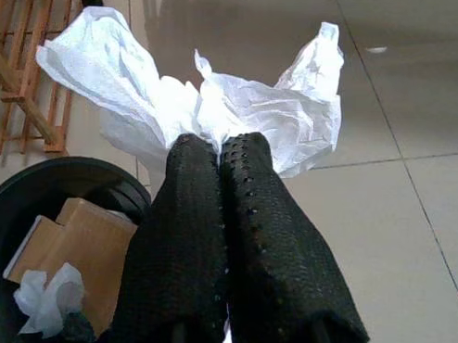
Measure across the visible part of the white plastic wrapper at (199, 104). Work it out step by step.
True size ≈ 8.0 cm
Endpoints: (83, 96), (341, 114)
Apparent size = √((341 − 83)² + (114 − 96)²) = 259 px
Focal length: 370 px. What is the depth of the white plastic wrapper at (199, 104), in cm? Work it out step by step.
Depth = focal length × true size / apparent size = 370 × 8.0 / 259 = 11.4 cm
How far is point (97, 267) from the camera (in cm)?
51.1
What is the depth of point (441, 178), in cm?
71.8
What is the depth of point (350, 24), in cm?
88.4
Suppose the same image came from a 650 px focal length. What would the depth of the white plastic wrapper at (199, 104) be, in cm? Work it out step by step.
Depth = focal length × true size / apparent size = 650 × 8.0 / 259 = 20.1 cm
